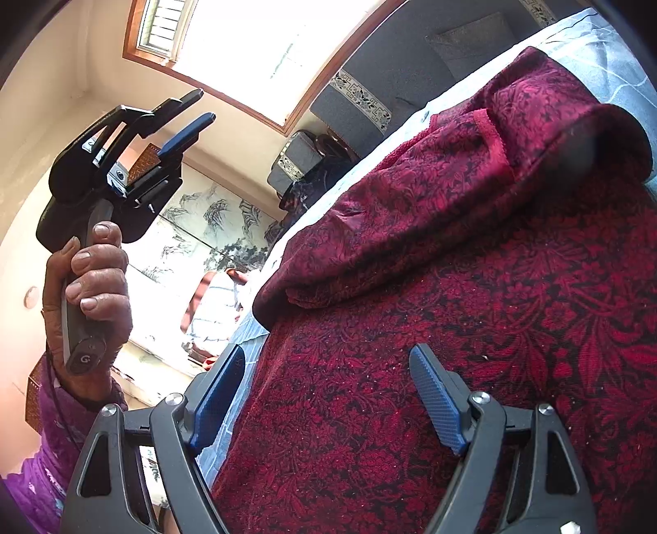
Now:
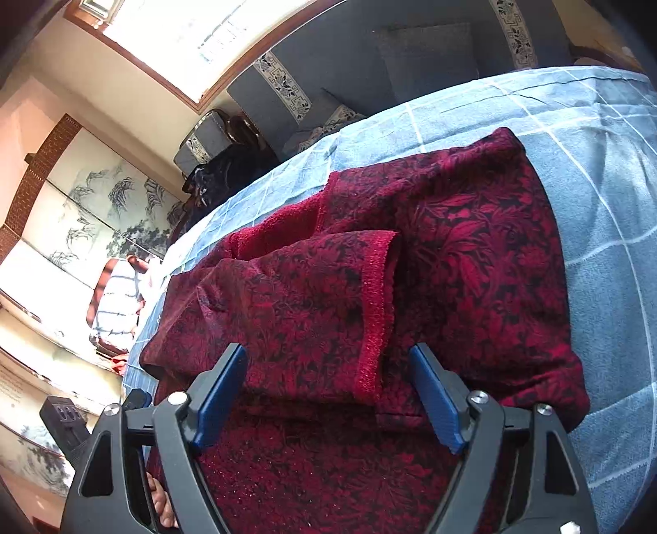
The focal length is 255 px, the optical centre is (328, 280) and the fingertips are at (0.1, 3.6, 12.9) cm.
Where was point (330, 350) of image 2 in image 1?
[468, 168]
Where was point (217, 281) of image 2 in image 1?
[350, 198]
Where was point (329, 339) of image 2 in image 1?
[464, 163]
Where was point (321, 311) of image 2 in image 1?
[453, 155]
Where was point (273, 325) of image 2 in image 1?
[416, 179]
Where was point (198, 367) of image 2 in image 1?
[335, 262]
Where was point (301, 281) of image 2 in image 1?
[432, 148]
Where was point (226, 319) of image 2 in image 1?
[364, 215]
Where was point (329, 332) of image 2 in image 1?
[463, 160]
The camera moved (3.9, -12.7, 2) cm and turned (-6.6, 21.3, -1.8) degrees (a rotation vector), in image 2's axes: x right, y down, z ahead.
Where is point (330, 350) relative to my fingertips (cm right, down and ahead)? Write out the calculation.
In image 1: (468, 168)
Lens distortion: too large to triangulate
Depth ≈ 12.9 cm
Right of the camera = (x - centre x) · depth / focal length = (330 - 328) · 12.9 / 255 = 0.1 cm
Down from the camera = (y - centre y) · depth / focal length = (350 - 280) · 12.9 / 255 = 3.5 cm
From the fingertips = (right, down, depth) - fingertips = (0.1, 3.5, 12.9) - (0.1, 3.6, 12.9) = (0.0, -0.1, 0.0) cm
Would closing now pinch that exact spot? yes
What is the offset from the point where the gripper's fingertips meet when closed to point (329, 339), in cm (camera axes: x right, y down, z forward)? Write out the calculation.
In image 1: (464, 163)
Lens distortion: too large to triangulate
Depth ≈ 13.3 cm
Right of the camera = (x - centre x) · depth / focal length = (329 - 328) · 13.3 / 255 = 0.1 cm
Down from the camera = (y - centre y) · depth / focal length = (339 - 280) · 13.3 / 255 = 3.1 cm
From the fingertips = (right, down, depth) - fingertips = (0.1, 3.1, 13.3) - (0.1, 3.6, 12.9) = (0.0, -0.5, 0.4) cm
Would closing now pinch that exact spot? yes
